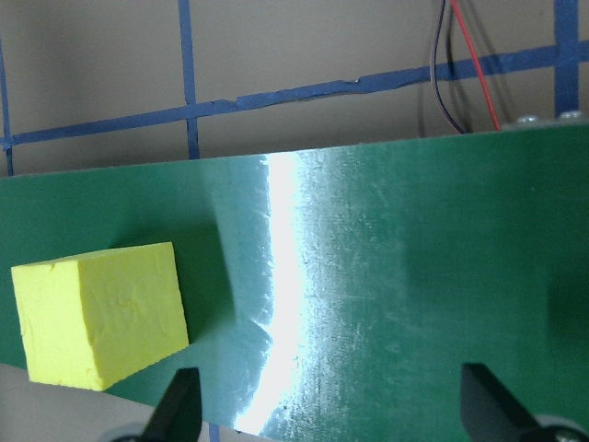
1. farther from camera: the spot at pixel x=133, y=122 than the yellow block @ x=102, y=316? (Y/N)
Y
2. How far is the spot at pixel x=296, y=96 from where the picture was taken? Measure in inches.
approximately 10.9 inches
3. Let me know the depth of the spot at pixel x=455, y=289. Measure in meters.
approximately 0.177 meters
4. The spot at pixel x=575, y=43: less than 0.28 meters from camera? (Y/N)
Y
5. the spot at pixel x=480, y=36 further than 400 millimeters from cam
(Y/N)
N
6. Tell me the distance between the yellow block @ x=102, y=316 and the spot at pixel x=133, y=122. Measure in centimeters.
approximately 19.2 centimeters
